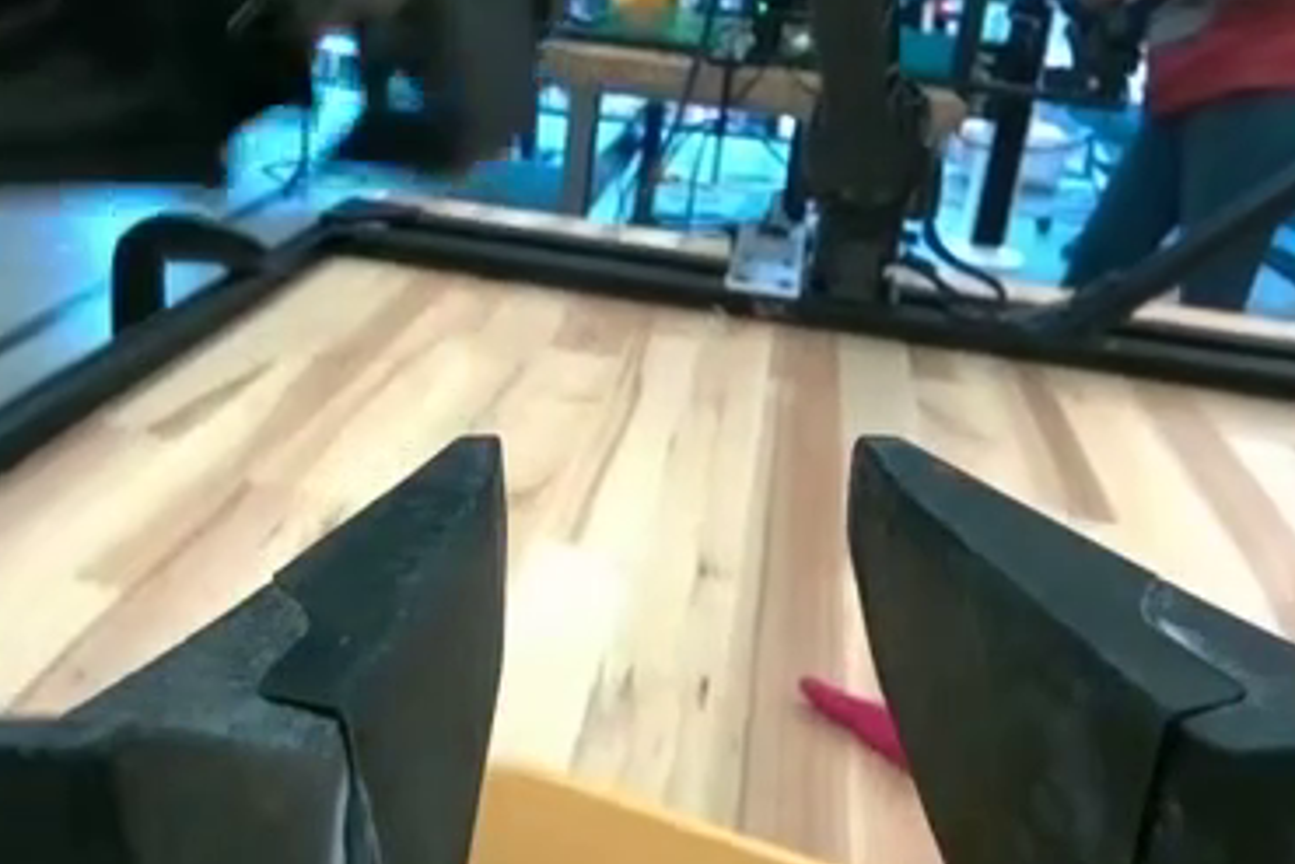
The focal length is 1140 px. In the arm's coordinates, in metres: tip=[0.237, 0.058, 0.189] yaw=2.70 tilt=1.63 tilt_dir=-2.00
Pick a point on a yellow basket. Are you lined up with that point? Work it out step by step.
Yellow basket: pixel (582, 851)
Spot straight below the gripper: below the picture
Error right in the picture ≈ 0.004 m
Error up in the picture ≈ 0.094 m
Picture right, in the arm's axes = (cos(yaw), sin(yaw)) = (cos(2.70), sin(2.70)) = (-0.904, 0.427)
Picture up, in the arm's axes = (-sin(yaw), cos(yaw)) = (-0.427, -0.904)
Move = error right × picture right + error up × picture up = 0.004 × (-0.904, 0.427) + 0.094 × (-0.427, -0.904) = (-0.044, -0.083) m
New position = tip + move = (0.237, 0.058) + (-0.044, -0.083) = (0.193, -0.025) m
Distance to move = √((-0.044)² + (-0.083)²) = 0.094 m
Lined up (within 0.02 m)? 0.094 ≥ 0.02, so no
